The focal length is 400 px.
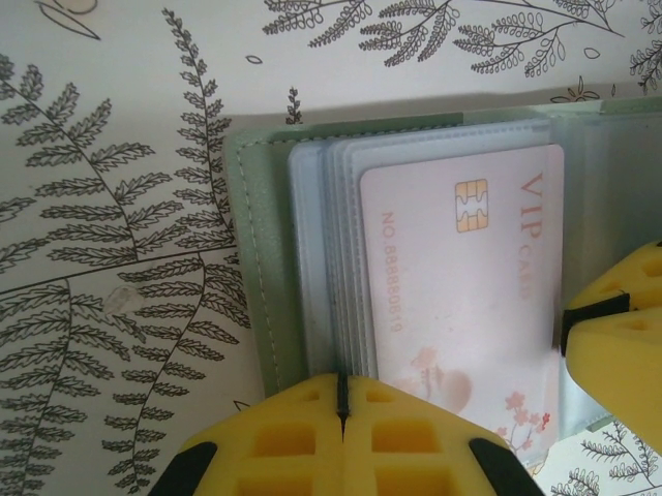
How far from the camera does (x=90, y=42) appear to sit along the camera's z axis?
7.4cm

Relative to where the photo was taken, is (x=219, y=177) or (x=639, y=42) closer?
(x=219, y=177)

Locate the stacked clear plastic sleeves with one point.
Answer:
(331,258)

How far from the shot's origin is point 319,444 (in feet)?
0.205

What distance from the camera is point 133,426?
8.5 cm

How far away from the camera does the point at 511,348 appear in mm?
103

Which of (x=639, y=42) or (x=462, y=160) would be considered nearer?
(x=462, y=160)

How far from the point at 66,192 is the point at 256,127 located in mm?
39

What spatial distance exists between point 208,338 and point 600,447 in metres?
0.144

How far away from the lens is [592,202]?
12.0cm

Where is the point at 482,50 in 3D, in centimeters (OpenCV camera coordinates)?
(3.9, -5.2, 10.5)

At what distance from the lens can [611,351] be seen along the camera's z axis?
87 millimetres

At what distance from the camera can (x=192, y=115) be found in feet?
0.270

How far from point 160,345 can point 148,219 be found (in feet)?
0.088

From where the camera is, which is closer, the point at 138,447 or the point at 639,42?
the point at 138,447

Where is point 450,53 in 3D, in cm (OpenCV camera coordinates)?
(3.0, -5.0, 10.2)

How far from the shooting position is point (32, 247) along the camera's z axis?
2.95 inches

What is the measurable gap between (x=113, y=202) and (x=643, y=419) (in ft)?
0.385
